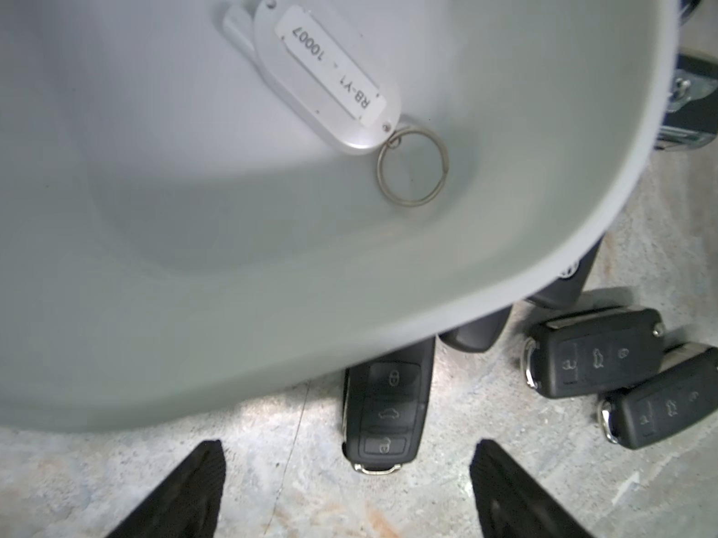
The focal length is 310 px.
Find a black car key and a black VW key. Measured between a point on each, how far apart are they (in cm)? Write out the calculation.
Black car key: at (596, 351), depth ≈ 13.4 cm
Black VW key: at (388, 384), depth ≈ 11.9 cm
Difference across the image ≈ 9.3 cm
Depth difference = 13.4 - 11.9 = 1.5 cm
Straight-line distance = √(difference across the image² + depth difference²) = √(9.3² + 1.5²) = 9.4 cm
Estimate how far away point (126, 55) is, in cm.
9.9
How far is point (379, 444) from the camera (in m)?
0.122
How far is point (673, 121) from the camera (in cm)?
12.4
